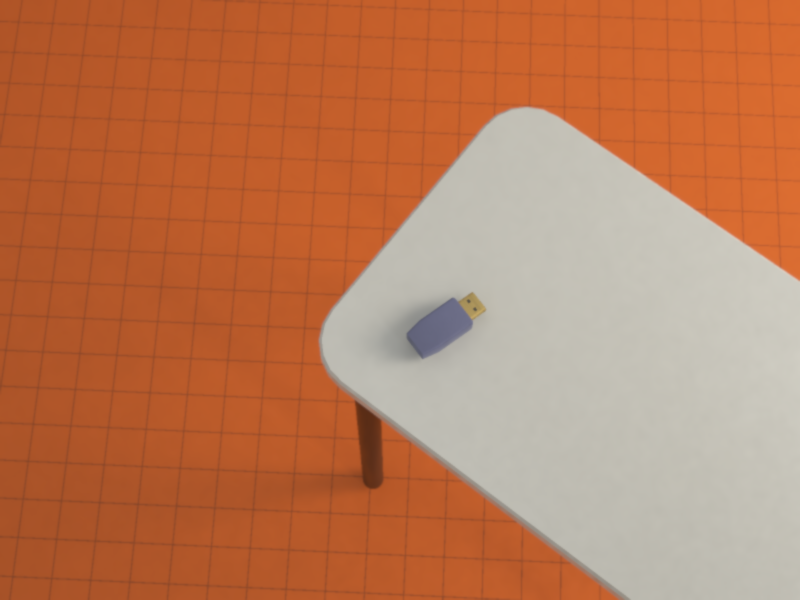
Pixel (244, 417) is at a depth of 0.68 meters.
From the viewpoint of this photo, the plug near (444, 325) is 0.47 meters away.
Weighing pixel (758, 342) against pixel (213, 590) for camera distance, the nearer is pixel (758, 342).
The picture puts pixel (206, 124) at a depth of 0.74 meters.
